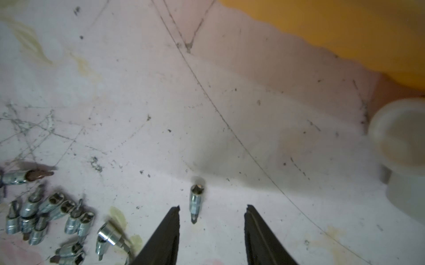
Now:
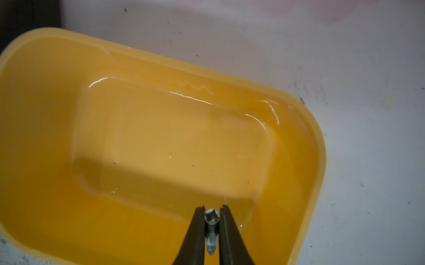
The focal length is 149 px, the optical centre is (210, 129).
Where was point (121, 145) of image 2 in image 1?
out of view
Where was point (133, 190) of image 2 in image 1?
out of view
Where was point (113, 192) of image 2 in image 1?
out of view
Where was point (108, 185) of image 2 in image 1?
out of view
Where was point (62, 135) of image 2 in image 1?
out of view
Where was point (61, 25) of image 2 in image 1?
out of view
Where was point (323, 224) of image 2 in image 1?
out of view
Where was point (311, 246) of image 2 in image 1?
out of view
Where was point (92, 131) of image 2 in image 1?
out of view
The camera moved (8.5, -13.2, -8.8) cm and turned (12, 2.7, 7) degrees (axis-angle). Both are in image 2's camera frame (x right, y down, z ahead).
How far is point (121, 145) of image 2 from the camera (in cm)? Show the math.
In image 1: out of view, so can't triangulate
Depth by eye ≈ 17.0 cm
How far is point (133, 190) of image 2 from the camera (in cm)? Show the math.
In image 1: out of view, so can't triangulate
Depth by eye ≈ 17.5 cm
